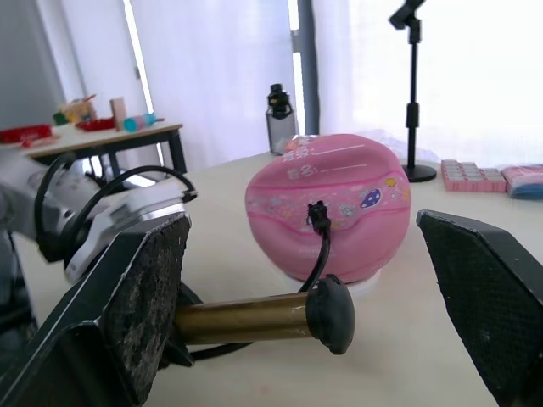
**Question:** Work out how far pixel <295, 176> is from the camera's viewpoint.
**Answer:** roughly 365 millimetres

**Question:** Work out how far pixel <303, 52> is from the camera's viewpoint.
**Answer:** roughly 1054 millimetres

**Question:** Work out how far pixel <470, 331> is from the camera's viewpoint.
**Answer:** roughly 78 millimetres

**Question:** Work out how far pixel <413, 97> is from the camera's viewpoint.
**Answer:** roughly 629 millimetres

